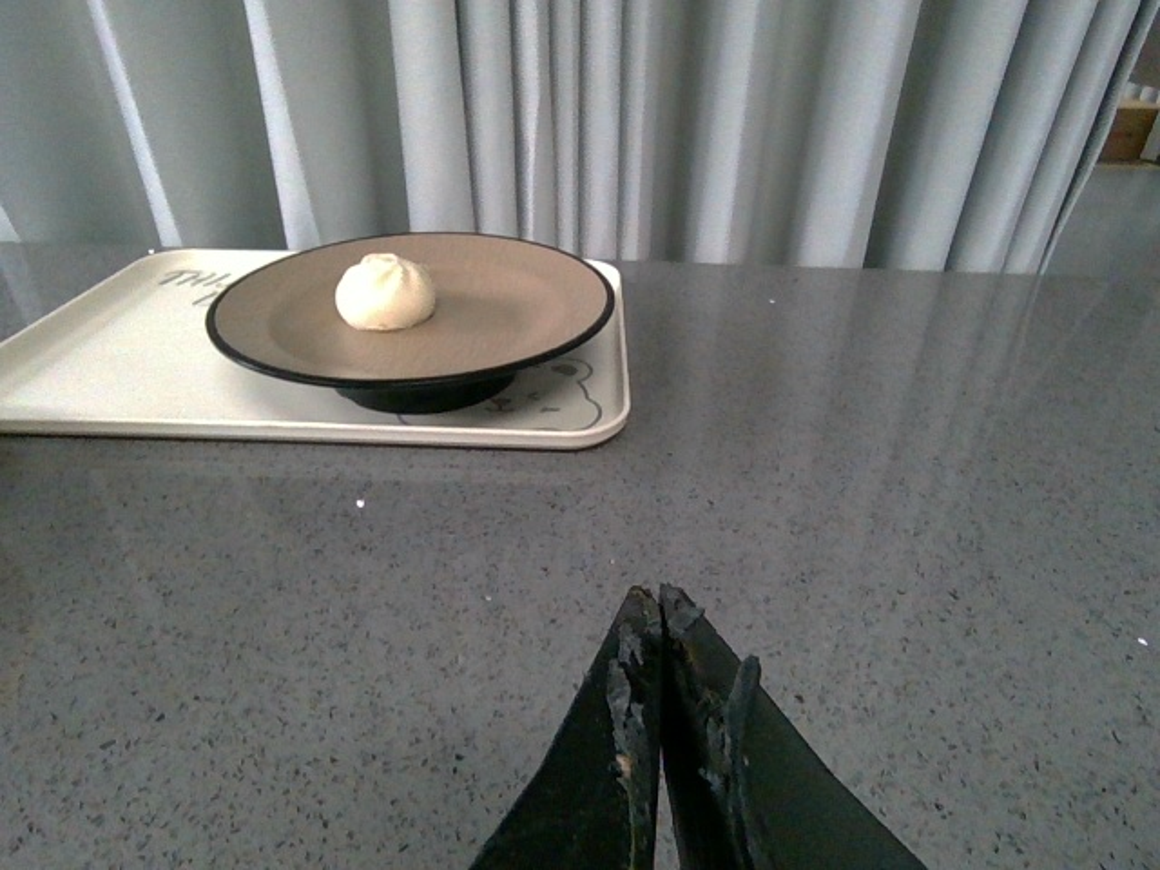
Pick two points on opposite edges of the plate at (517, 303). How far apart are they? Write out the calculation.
Actual size ≈ 21.1 cm
Opposite edges: (209, 335), (611, 311)
Size in pixels = sqrt((611 - 209)^2 + (335 - 311)^2) = 403 px
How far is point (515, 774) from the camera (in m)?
0.220
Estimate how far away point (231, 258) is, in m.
0.607
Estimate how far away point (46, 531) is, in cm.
31.5
